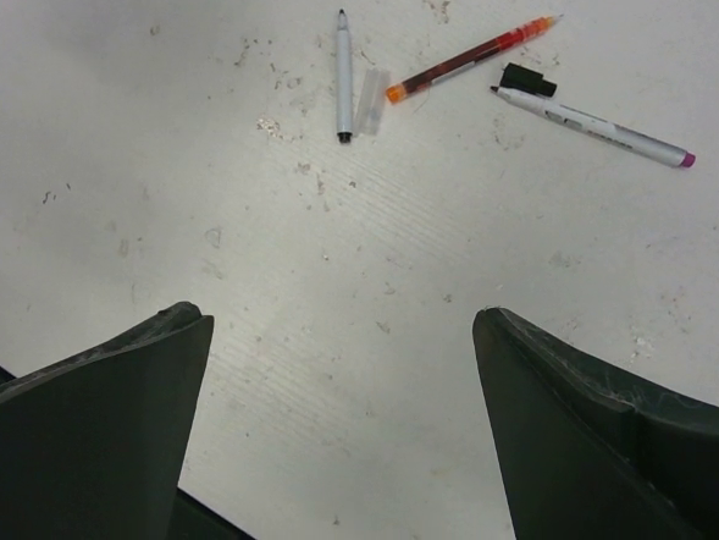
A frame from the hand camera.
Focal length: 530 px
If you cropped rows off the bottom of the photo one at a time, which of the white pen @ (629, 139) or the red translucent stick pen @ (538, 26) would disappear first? The white pen.
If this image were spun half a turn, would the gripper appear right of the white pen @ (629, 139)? Yes.
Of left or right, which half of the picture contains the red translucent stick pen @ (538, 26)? Right.
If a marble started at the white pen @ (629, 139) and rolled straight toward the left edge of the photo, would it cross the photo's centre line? Yes.
